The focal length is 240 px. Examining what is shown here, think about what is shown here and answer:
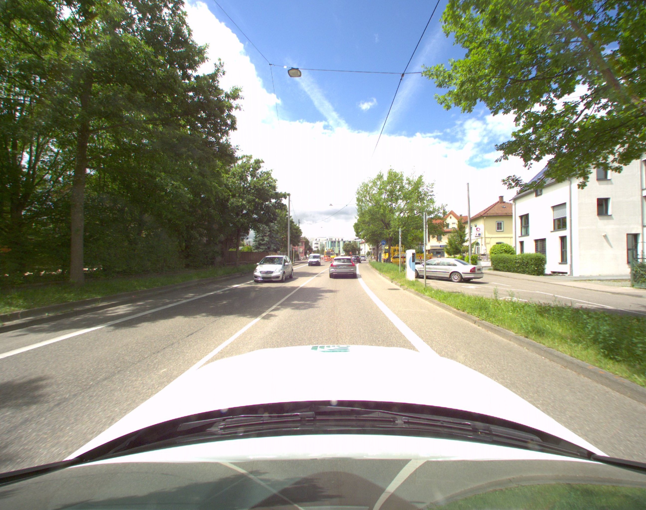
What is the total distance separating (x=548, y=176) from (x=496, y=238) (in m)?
34.7

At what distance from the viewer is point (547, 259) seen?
64.5 feet

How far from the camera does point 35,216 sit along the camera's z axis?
36.9 ft

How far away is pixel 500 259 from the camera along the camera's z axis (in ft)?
80.7

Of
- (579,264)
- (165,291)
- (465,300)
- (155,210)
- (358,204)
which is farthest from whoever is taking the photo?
(358,204)

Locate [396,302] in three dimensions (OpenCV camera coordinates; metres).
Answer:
(2.19, 1.54, 7.71)

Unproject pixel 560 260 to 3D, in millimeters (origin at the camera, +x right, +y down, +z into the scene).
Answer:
(20213, 609, 20976)

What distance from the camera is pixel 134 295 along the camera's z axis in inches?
342

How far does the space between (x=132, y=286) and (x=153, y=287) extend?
674 millimetres

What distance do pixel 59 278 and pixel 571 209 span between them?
1319 inches

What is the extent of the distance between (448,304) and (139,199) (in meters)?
16.7

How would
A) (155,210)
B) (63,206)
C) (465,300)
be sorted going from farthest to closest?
(155,210), (63,206), (465,300)

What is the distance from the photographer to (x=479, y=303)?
6.15 m

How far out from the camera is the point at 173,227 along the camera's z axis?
17906 mm

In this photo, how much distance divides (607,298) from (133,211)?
2350cm

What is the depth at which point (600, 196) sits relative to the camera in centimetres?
1888

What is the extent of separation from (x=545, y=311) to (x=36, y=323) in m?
12.0

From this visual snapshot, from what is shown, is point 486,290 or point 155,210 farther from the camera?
point 155,210

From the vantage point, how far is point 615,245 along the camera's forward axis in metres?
18.6

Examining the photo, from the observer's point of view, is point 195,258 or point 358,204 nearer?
point 195,258

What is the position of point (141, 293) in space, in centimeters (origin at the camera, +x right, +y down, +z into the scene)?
(-697, 149, 905)

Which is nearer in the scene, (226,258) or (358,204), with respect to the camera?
(226,258)

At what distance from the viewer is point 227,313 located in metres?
6.60
